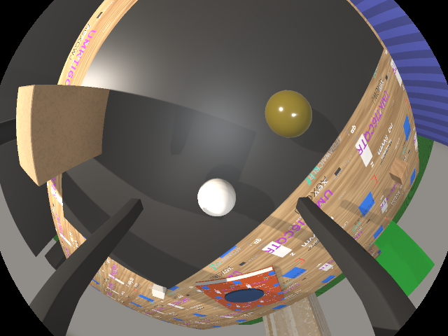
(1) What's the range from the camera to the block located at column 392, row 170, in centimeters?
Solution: around 14.6 cm
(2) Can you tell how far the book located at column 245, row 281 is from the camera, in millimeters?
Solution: around 209 mm
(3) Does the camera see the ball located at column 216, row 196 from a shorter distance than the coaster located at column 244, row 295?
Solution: yep
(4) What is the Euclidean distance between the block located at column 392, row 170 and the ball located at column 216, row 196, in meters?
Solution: around 0.316 m
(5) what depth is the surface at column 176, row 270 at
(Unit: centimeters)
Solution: around 20.9 cm
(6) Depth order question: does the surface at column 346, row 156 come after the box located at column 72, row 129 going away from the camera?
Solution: yep
